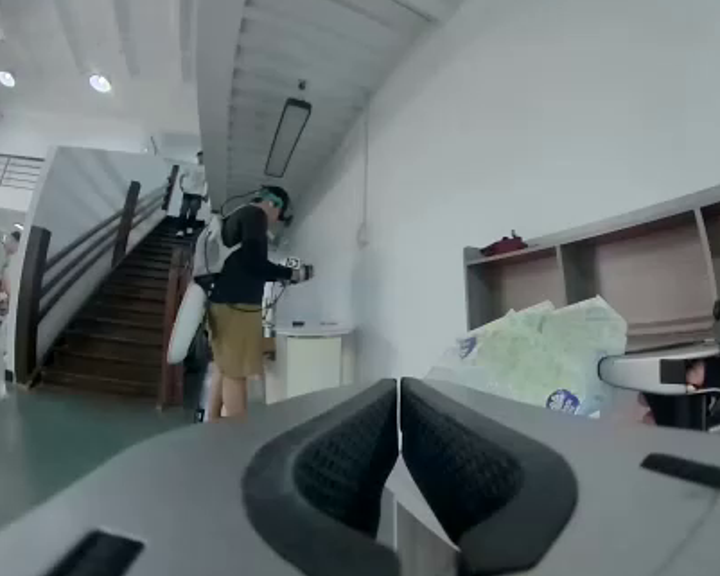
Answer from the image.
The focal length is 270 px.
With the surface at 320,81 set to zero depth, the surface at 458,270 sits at -82 centimetres.
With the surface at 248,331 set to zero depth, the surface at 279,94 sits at 53 centimetres.
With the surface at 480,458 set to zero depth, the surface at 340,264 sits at 219 centimetres.
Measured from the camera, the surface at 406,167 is 142 centimetres away.
